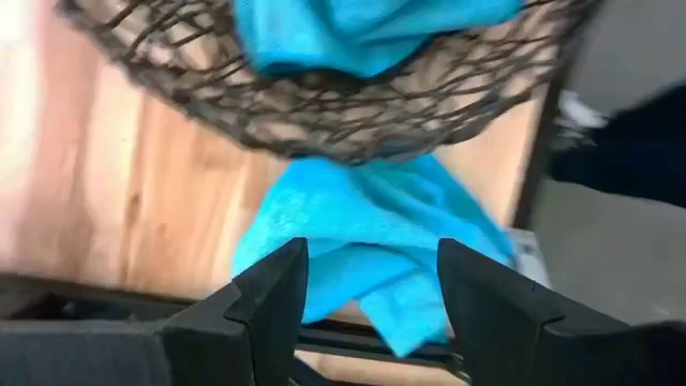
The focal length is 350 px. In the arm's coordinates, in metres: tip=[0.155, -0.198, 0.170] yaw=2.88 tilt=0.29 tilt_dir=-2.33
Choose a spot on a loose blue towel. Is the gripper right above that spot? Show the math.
Loose blue towel: at (364, 232)
Where the gripper would land: (334, 206)
Offset right in the picture ≈ 0.021 m
Offset up in the picture ≈ -0.018 m
Picture right, in the arm's axes = (cos(yaw), sin(yaw)) = (cos(2.88), sin(2.88)) = (-0.966, 0.259)
Picture up, in the arm's axes = (-sin(yaw), cos(yaw)) = (-0.259, -0.966)
Move = offset right × picture right + offset up × picture up = 0.021 × (-0.966, 0.259) + (-0.018) × (-0.259, -0.966) = (-0.016, 0.023) m
Goal = tip + move = (0.155, -0.198) + (-0.016, 0.023) = (0.139, -0.175) m
Distance to move = √((-0.016)² + 0.023²) = 0.028 m
Lined up (within 0.02 m)? 0.028 ≥ 0.02, so no
